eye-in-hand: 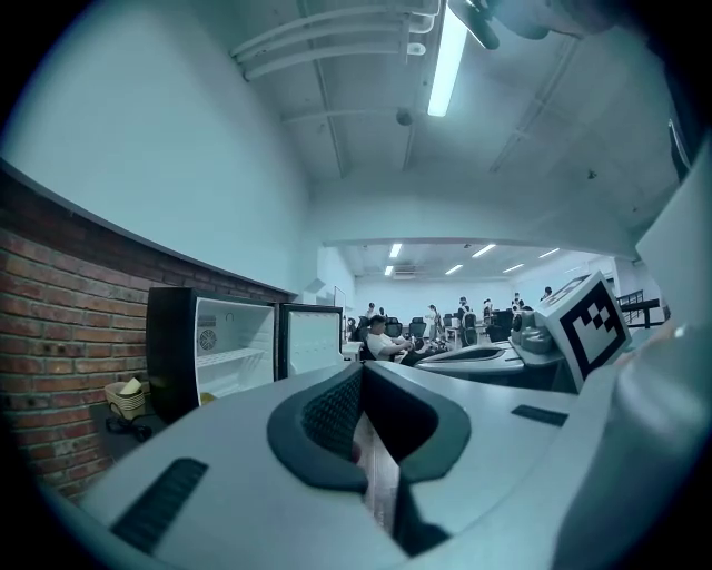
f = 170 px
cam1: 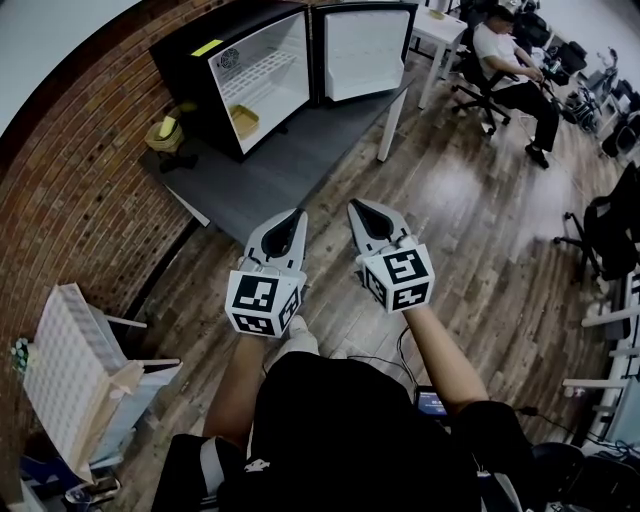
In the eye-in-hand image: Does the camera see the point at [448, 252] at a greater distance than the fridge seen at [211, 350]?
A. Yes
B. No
A
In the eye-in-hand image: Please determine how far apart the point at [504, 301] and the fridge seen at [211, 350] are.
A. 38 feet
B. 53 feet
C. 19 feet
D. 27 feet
C
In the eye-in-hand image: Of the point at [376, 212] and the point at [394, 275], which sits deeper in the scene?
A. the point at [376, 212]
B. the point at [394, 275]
B
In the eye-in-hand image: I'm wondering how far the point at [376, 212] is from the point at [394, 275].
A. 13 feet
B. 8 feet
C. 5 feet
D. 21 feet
B
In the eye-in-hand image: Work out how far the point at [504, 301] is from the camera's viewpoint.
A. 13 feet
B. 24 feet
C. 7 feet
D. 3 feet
A
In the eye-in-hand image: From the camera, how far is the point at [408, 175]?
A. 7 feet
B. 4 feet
A
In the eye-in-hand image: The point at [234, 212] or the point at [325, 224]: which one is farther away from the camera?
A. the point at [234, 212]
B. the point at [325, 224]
B
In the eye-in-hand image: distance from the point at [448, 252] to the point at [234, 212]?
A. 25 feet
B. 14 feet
B
